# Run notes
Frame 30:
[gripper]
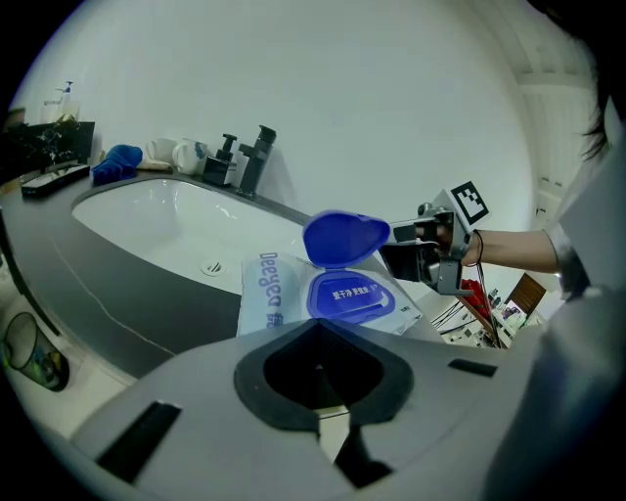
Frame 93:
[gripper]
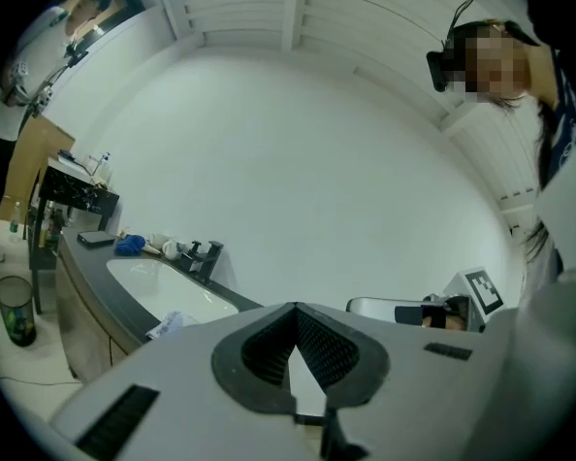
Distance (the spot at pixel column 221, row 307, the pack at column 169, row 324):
30.4 centimetres
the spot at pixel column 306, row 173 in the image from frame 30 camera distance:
43.1 centimetres
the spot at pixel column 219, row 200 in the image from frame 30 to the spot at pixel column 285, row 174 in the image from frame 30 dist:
20.9 centimetres
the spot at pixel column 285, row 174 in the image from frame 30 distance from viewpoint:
42.4 centimetres
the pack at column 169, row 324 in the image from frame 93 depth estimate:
22.5 centimetres
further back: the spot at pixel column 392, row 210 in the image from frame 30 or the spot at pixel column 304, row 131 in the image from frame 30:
the spot at pixel column 392, row 210 in the image from frame 30
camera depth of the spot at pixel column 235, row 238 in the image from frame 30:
36.6 centimetres
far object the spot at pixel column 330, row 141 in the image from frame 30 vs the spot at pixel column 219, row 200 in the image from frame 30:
the spot at pixel column 330, row 141 in the image from frame 30
